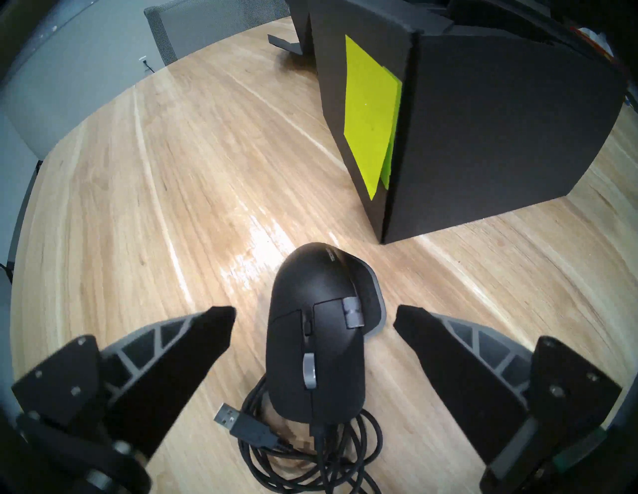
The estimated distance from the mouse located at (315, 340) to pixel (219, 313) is 5.7 cm.
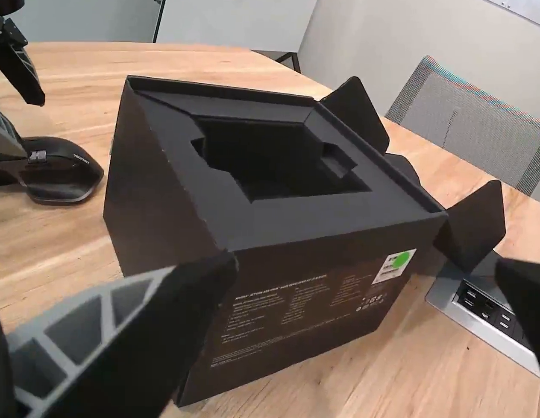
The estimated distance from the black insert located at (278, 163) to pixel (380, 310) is 18.4 cm.
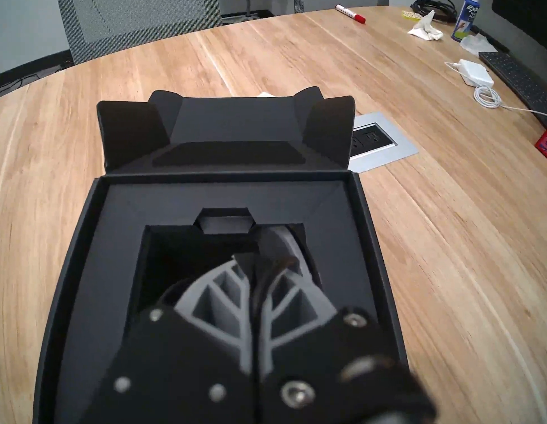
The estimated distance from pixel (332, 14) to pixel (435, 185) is 69.9 cm.
